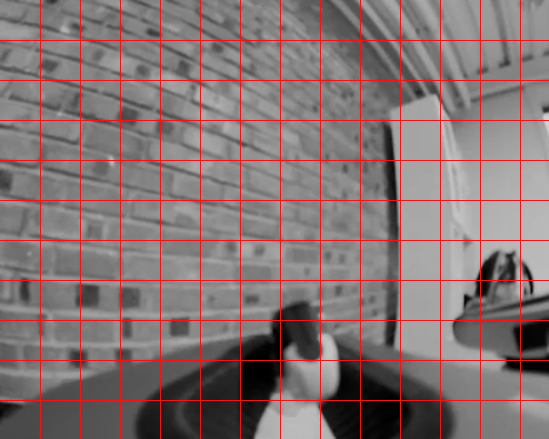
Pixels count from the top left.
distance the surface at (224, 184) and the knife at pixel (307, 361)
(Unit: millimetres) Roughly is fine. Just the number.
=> 499
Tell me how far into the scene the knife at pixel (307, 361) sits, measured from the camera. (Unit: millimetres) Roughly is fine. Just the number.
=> 71
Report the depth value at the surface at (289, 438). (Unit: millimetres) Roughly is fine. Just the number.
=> 305
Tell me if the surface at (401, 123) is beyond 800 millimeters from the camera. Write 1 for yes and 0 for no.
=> 1
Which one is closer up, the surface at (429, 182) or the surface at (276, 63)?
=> surface at (276, 63)
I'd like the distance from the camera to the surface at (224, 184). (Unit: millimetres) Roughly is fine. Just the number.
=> 534
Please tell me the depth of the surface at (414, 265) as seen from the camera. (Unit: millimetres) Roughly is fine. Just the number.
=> 919
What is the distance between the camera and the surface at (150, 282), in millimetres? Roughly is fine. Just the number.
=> 410
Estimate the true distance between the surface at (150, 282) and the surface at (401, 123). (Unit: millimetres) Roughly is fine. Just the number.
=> 1279
